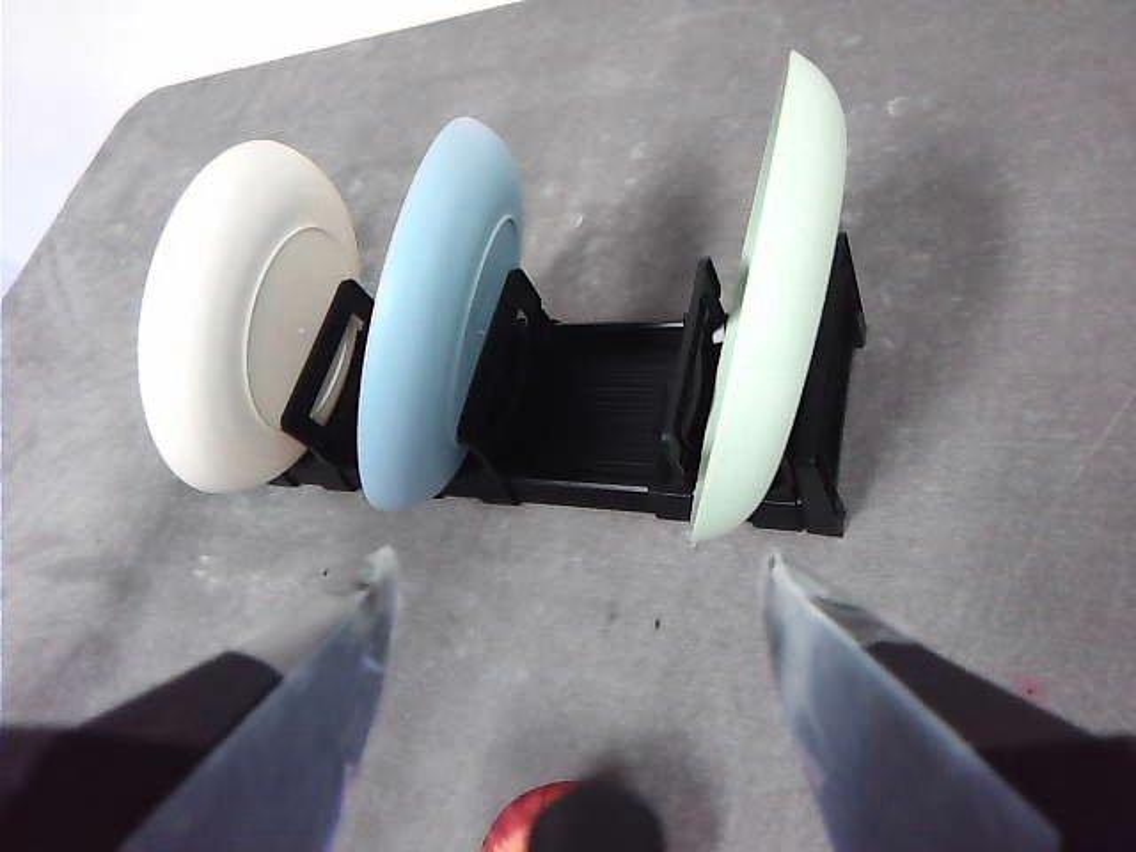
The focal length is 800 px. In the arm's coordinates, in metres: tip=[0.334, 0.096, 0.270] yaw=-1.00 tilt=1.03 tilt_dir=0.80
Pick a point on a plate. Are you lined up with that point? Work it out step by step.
Plate: at (254, 252)
Where the gripper would land if lowered vertically: (796, 825)
Offset right in the image ≈ -0.206 m
Offset up in the image ≈ 0.243 m
Image right, in the arm's axes = (cos(yaw), sin(yaw)) = (cos(-1.00), sin(-1.00)) = (0.540, -0.841)
Image up, in the arm's axes = (-sin(yaw), cos(yaw)) = (0.841, 0.540)
Move = offset right * image right + offset up * image up = -0.206 * (0.540, -0.841) + 0.243 * (0.841, 0.540) = (0.093, 0.304) m
Target = tip + move = (0.334, 0.096) + (0.093, 0.304) = (0.427, 0.400) m
Distance to move = sqrt(0.093^2 + 0.304^2) = 0.318 m
Lined up (within 0.02 m)? 0.318 >= 0.02, so no
